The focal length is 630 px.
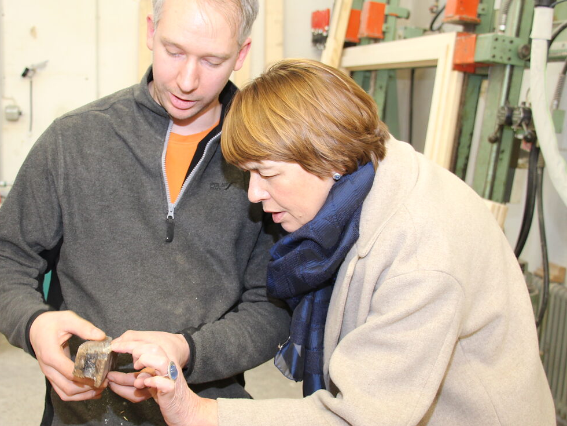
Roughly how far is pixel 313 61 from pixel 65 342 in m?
0.66

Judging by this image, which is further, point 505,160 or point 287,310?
point 505,160

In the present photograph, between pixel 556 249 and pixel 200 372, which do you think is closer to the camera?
pixel 200 372

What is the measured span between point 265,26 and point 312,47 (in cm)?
38

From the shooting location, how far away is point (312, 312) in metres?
1.21

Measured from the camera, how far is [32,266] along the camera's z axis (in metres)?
1.21

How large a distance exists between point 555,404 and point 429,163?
2.40m

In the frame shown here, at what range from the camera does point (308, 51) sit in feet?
14.3

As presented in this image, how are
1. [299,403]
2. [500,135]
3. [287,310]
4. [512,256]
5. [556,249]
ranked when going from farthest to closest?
[556,249] > [500,135] > [287,310] > [512,256] > [299,403]

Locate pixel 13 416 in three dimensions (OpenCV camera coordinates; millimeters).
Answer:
(-1283, 965, 2871)

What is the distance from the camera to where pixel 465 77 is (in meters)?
2.73

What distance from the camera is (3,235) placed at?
3.87 ft

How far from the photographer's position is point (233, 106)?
3.58 ft

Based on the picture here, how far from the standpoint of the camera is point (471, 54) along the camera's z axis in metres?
2.51

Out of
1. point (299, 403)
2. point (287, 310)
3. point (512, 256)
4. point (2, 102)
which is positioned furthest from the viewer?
point (2, 102)

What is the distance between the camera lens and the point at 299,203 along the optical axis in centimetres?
108

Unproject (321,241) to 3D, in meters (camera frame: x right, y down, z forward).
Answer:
(0.06, 0.05, 1.03)

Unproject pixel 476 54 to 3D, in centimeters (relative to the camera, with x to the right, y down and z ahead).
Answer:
(74, -60, 248)

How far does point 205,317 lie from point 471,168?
226 cm

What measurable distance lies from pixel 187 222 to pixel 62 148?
275 mm

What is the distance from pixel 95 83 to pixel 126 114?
9.71 ft

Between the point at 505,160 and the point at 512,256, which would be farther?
the point at 505,160

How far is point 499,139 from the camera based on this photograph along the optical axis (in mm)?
2514
